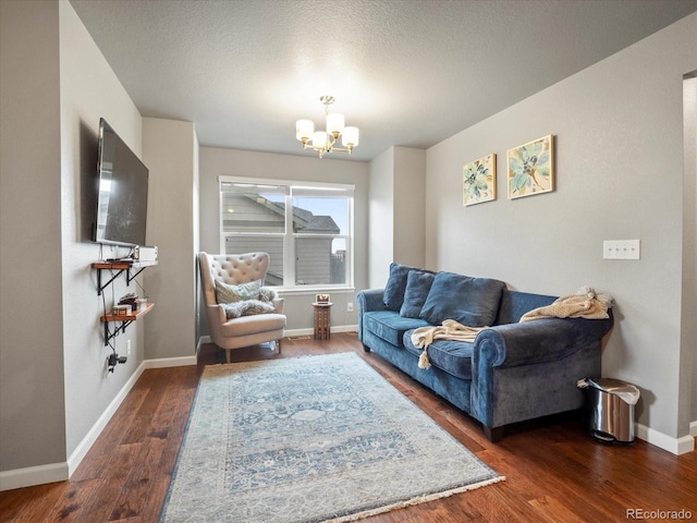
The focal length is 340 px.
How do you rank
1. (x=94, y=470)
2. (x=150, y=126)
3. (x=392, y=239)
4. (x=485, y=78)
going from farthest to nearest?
1. (x=392, y=239)
2. (x=150, y=126)
3. (x=485, y=78)
4. (x=94, y=470)

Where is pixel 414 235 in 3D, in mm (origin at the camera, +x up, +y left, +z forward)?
(335, -862, 4395)

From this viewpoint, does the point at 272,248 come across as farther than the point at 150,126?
Yes

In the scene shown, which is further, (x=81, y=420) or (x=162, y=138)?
(x=162, y=138)

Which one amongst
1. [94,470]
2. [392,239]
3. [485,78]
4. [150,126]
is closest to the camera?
[94,470]

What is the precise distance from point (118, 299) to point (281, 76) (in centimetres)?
212

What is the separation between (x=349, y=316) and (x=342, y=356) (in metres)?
1.30

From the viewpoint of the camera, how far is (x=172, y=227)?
3.42 m

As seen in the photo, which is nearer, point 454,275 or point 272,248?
point 454,275

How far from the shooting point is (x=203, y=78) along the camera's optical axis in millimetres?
2604

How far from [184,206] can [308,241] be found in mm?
1826

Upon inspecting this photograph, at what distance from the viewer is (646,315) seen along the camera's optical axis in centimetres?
207

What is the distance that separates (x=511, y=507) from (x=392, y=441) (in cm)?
70

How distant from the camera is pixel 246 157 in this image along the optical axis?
4492mm

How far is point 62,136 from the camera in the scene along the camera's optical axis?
174 centimetres

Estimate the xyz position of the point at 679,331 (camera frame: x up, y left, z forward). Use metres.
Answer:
(-0.40, -1.89, 1.92)

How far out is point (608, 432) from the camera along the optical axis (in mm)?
2031

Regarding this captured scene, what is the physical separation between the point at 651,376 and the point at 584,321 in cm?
46

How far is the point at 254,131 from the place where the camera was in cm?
375

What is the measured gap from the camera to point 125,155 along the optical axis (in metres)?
2.37

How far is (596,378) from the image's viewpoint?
220 cm

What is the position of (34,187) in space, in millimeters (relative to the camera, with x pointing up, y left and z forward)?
(369, 1577, 1687)

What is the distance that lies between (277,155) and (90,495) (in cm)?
396
